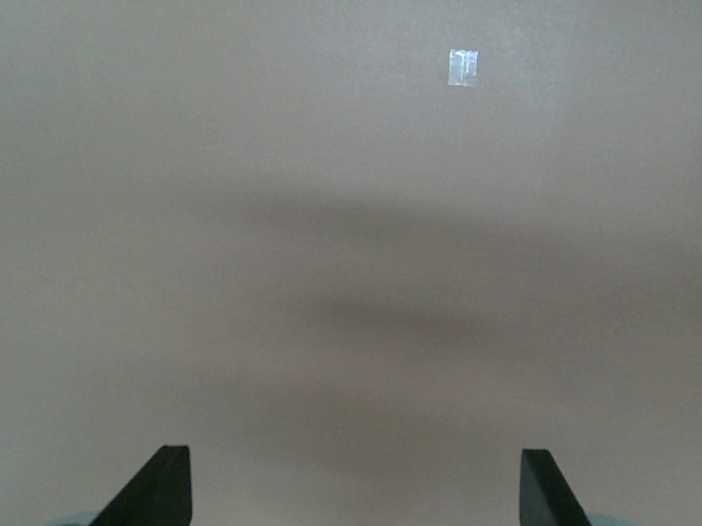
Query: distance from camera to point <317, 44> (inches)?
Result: Around 19.6 inches.
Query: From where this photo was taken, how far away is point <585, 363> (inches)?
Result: Around 21.3 inches.
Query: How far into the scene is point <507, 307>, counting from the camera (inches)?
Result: Around 21.2 inches.
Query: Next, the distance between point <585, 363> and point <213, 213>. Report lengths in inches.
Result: Around 15.6 inches.
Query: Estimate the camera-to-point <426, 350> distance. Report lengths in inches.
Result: Around 22.1 inches.
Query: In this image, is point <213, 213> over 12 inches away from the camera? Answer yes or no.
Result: Yes.
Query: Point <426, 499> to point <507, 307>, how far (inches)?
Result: Around 9.2 inches.
